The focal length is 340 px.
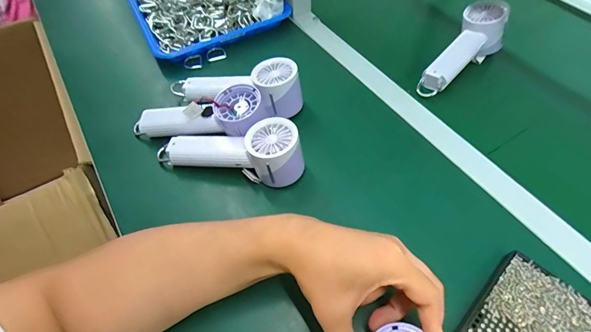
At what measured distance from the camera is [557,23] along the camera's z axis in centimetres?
95.9

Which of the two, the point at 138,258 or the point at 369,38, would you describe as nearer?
the point at 138,258

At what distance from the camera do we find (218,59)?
1.856 feet

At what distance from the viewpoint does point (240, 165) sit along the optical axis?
0.418 meters

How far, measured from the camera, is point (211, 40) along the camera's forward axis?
56.2 cm

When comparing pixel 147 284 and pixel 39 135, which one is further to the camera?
pixel 39 135

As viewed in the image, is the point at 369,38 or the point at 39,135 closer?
the point at 369,38

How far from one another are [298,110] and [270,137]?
103 millimetres

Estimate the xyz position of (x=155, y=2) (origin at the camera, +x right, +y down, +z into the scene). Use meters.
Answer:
(-0.250, -0.293, 0.604)

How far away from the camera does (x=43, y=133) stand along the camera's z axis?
1110 millimetres

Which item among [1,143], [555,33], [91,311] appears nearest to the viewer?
[91,311]

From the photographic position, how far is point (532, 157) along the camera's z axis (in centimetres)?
49.6

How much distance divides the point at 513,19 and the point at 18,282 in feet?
4.162

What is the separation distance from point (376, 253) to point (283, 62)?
305mm

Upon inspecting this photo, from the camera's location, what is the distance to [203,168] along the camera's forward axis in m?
0.434

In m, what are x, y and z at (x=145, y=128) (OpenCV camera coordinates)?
(-0.206, -0.052, 0.466)

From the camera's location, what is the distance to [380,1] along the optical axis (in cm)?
82.1

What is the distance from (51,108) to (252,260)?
103.4 centimetres

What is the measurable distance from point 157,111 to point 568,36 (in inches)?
43.67

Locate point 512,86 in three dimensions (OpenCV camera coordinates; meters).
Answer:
(0.345, -0.126, 0.536)

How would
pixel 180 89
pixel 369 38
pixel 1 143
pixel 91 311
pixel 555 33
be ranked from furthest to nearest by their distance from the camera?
pixel 1 143
pixel 555 33
pixel 369 38
pixel 180 89
pixel 91 311

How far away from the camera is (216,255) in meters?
0.304

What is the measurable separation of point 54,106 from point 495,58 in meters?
1.148
